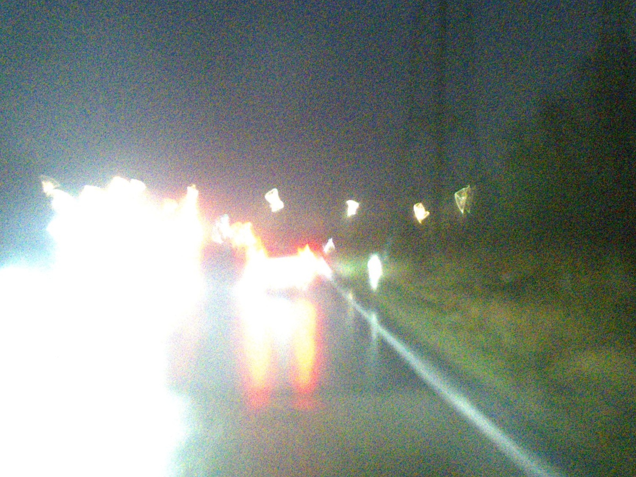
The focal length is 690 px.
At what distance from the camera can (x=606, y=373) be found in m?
8.64

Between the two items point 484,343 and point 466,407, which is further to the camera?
point 484,343

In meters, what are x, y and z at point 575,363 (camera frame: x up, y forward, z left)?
(-1.56, 9.05, -3.36)

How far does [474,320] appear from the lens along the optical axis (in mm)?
14002

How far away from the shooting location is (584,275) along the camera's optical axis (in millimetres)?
17492

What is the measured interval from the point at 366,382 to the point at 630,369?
4164 millimetres

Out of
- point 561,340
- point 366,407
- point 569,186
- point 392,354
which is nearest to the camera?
point 366,407

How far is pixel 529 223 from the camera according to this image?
22.3 meters

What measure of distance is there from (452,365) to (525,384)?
1.64 m

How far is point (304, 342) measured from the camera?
17.9 m

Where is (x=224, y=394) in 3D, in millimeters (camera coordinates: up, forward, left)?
(-1481, 6885, 932)

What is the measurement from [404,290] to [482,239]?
22.7ft

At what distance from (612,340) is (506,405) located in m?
5.20

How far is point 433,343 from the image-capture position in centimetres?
1069

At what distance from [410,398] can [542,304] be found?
8.60 metres

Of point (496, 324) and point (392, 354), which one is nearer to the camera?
point (392, 354)

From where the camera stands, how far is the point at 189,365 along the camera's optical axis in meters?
8.50

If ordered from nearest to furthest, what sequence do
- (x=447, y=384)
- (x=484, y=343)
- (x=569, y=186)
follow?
(x=447, y=384) → (x=484, y=343) → (x=569, y=186)

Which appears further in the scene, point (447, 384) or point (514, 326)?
point (514, 326)

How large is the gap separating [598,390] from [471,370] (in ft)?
5.29

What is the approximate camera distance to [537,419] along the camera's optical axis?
6.38 m

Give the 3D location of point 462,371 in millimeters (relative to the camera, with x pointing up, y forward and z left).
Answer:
(-1574, 8616, -1800)

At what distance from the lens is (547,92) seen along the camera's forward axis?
4864 centimetres
